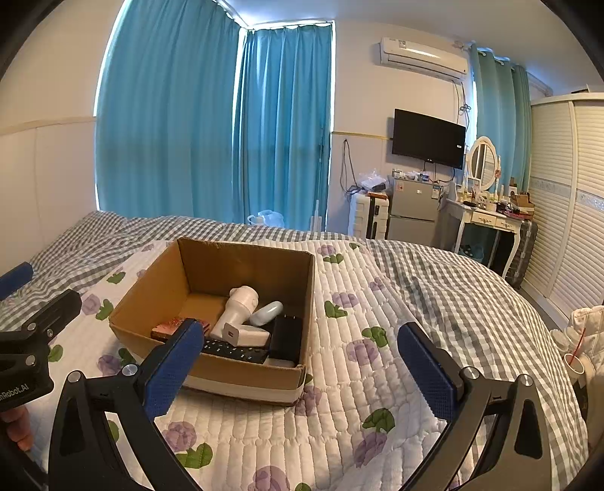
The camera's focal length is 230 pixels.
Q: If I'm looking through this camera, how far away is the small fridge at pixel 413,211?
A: 1688 millimetres, roughly.
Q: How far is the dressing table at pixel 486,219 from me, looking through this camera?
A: 1460 millimetres.
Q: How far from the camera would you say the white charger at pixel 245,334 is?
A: 273 millimetres.
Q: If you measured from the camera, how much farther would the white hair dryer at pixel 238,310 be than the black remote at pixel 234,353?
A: by 73 millimetres
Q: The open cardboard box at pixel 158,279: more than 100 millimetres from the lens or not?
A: yep
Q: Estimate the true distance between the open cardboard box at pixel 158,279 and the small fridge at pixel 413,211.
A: Roughly 1819 millimetres in a straight line.
